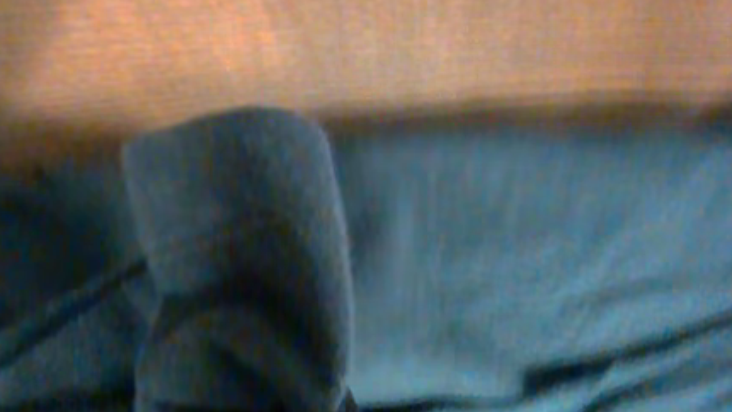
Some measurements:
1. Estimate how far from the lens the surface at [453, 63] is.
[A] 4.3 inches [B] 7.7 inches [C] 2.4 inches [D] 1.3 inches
B
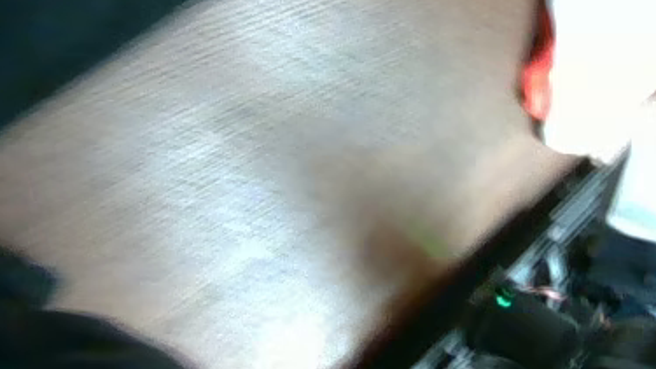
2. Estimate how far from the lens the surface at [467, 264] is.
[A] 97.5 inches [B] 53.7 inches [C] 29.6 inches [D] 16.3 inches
D
